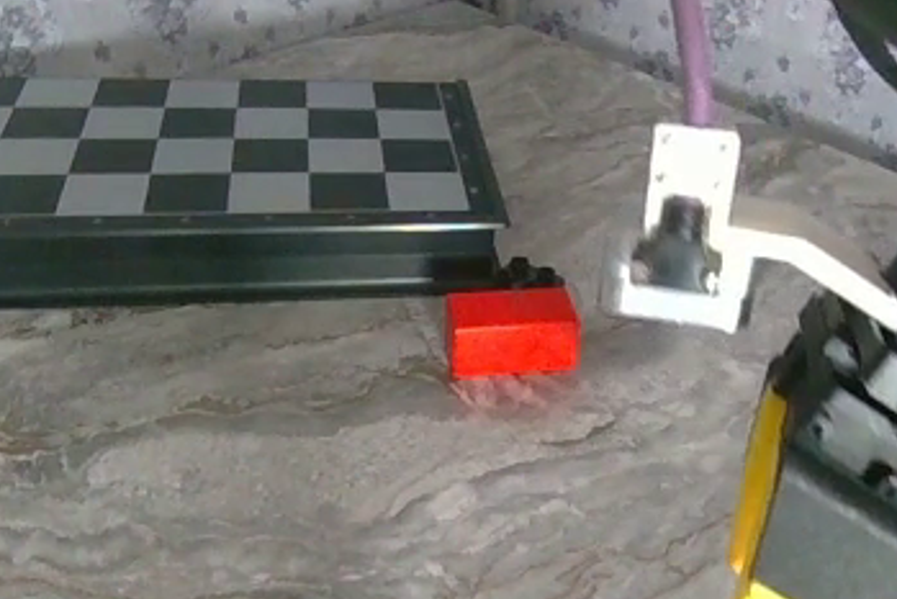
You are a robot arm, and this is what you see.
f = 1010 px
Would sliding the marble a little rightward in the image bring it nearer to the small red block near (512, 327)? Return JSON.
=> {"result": "yes"}
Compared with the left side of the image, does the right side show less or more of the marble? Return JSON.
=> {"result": "less"}
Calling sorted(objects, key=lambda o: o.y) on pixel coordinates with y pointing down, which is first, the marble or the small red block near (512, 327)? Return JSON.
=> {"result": "the small red block"}
